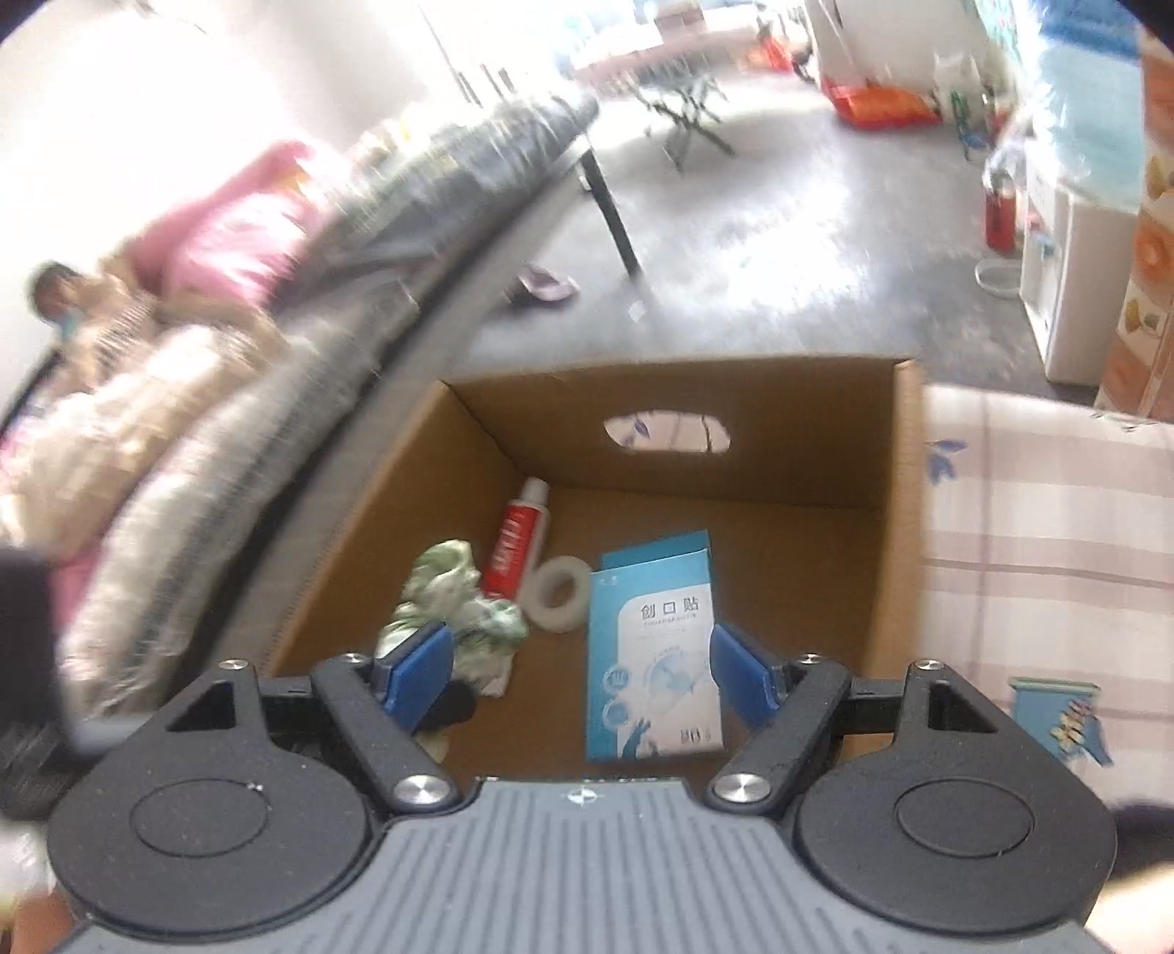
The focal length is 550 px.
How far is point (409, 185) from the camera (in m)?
0.699
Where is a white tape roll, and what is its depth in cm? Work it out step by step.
Position in the image: (560, 591)
Edge pixels: (549, 633), (560, 556)
Size in pixels = sqrt((560 - 549)^2 + (633 - 556)^2) = 78 px
True size ≈ 4.9 cm
Depth = focal length * true size / size in pixels = 550 * 4.9 / 78 = 34.6 cm
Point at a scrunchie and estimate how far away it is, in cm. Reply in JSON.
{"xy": [447, 596], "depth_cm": 21.4}
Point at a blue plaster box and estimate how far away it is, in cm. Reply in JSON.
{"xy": [654, 644], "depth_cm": 27.2}
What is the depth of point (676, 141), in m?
1.708
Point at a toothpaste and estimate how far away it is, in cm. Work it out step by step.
Position in the image: (511, 543)
Edge pixels: (498, 532), (541, 546)
Size in pixels = sqrt((541 - 498)^2 + (546 - 532)^2) = 45 px
True size ≈ 3.0 cm
Depth = focal length * true size / size in pixels = 550 * 3.0 / 45 = 36.7 cm
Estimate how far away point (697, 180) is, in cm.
156.1
